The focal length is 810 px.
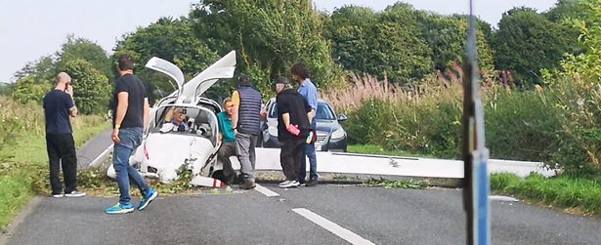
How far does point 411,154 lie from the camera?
18.6 m

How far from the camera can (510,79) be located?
18.2 metres

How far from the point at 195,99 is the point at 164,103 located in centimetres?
59

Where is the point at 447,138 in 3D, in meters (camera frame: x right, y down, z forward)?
(3.27, 0.35, 17.98)

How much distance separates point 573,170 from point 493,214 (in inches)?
101

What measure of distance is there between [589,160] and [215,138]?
205 inches

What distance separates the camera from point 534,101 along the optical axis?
14.3m

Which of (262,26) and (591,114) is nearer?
(591,114)

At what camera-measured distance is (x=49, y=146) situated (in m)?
10.0

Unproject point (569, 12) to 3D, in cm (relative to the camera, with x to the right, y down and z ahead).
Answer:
(2413, -992, 7231)

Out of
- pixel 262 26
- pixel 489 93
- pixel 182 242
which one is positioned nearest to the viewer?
pixel 182 242

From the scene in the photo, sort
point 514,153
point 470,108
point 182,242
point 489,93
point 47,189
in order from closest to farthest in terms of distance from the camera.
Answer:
point 470,108 → point 182,242 → point 47,189 → point 514,153 → point 489,93

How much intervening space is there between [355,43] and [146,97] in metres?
63.6

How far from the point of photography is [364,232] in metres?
7.42

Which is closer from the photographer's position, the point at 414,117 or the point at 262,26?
the point at 414,117

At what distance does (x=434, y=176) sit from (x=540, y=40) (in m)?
60.6

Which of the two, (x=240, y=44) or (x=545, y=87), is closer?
(x=545, y=87)

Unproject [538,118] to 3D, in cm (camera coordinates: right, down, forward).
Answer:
(402, -7, 1358)

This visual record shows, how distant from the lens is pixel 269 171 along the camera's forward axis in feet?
42.9

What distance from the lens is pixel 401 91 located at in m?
22.8

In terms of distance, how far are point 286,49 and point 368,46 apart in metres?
42.8

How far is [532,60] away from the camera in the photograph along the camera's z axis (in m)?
68.6

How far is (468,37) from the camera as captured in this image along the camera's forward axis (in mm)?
1573
